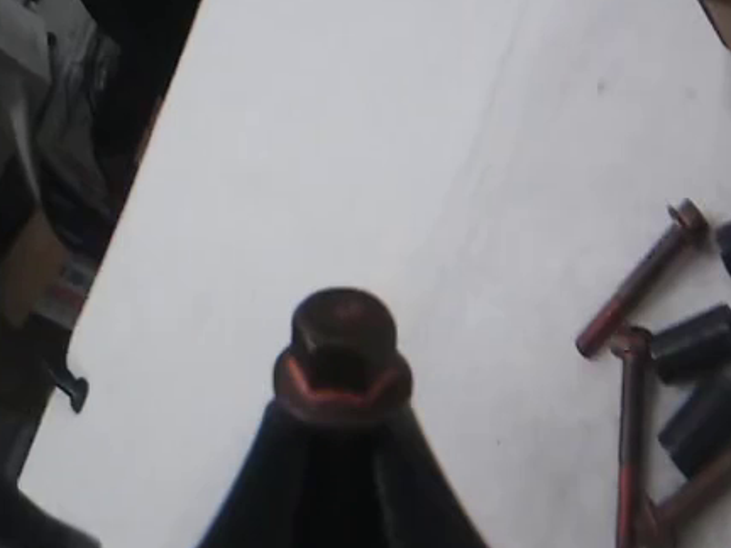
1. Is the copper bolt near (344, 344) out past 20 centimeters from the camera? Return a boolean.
False
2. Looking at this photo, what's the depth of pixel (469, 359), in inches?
It's roughly 16.0 inches from the lens.
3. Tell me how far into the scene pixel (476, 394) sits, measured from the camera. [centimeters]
Roughly 39.9 centimeters from the viewpoint.
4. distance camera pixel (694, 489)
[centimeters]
Depth: 31.0 centimeters.
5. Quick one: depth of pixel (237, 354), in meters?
Depth: 0.524 meters.
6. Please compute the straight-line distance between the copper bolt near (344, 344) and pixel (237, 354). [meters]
~0.433 meters
